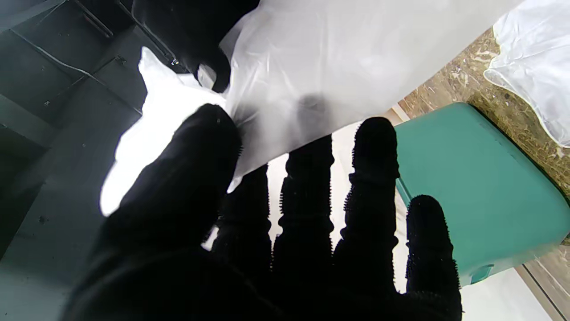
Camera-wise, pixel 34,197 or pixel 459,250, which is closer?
Pixel 459,250.
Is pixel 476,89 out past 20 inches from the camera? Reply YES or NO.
NO.
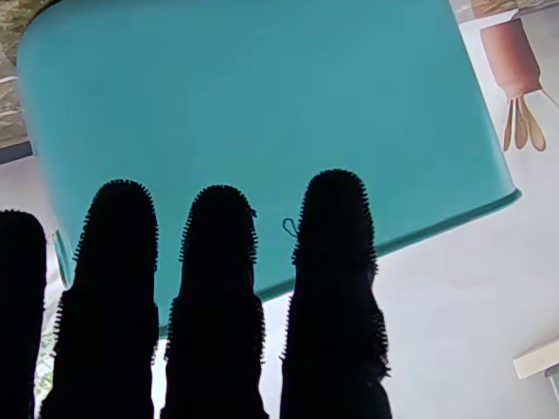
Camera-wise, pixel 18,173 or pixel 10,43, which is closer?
Pixel 10,43.
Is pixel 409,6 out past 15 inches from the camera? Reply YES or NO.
NO.
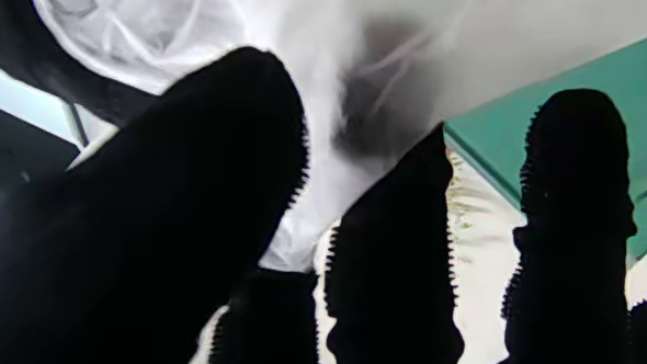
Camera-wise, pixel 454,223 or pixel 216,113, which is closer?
Pixel 216,113.
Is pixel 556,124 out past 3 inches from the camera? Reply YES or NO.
YES.
